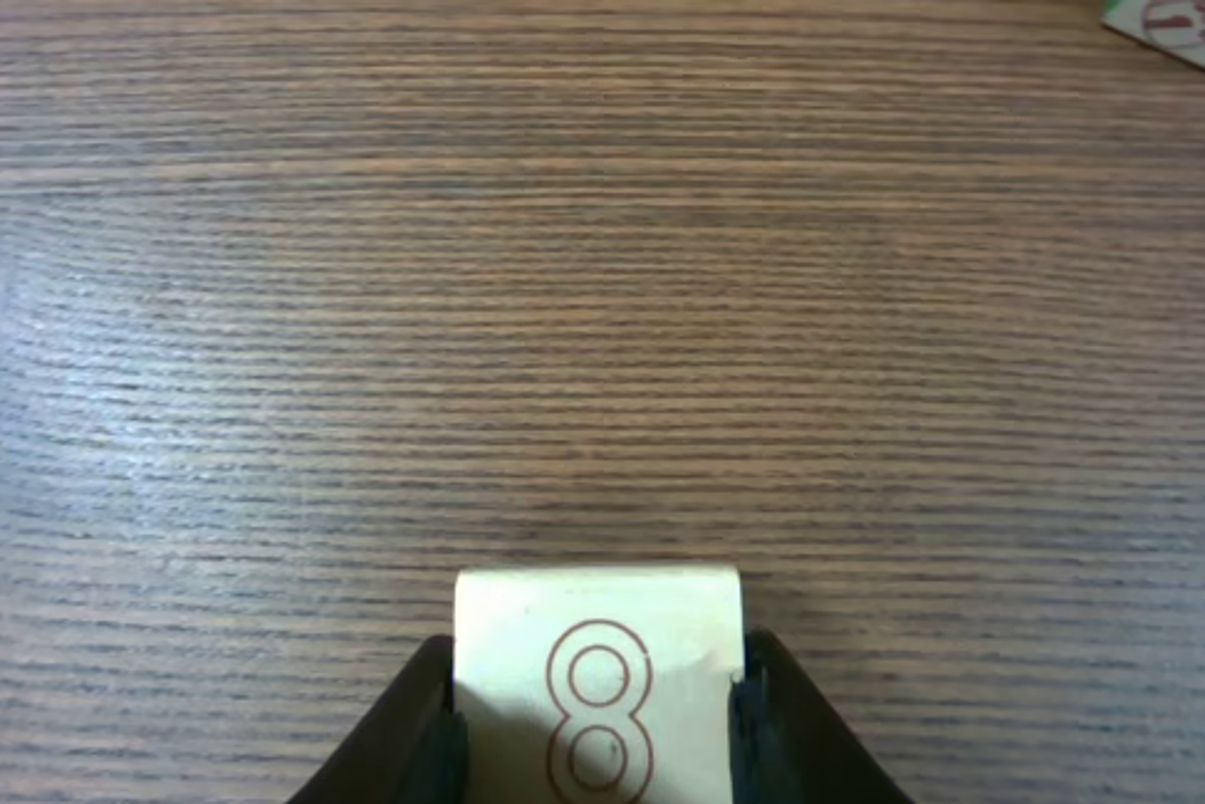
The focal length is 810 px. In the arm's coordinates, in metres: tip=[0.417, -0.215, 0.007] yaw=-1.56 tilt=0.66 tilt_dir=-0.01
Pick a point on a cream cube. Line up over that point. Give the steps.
Cream cube: at (600, 696)
Where the gripper would land: (598, 682)
Gap right in the image ≈ 0.000 m
Gap up in the image ≈ 0.000 m
Image right, in the arm's axes = (cos(yaw), sin(yaw)) = (cos(-1.56), sin(-1.56)) = (0.011, -1.000)
Image up, in the arm's axes = (-sin(yaw), cos(yaw)) = (1.000, 0.011)
Move = gap right * image right + gap up * image up = 0.000 * (0.011, -1.000) + 0.000 * (1.000, 0.011) = (0.000, 0.000) m
Goal = tip + move = (0.417, -0.215) + (0.000, 0.000) = (0.417, -0.215) m
Length of the move = sqrt(0.000^2 + 0.000^2) = 0.000 m
Lined up before moving (within 0.02 m)? 0.000 < 0.02, so yes
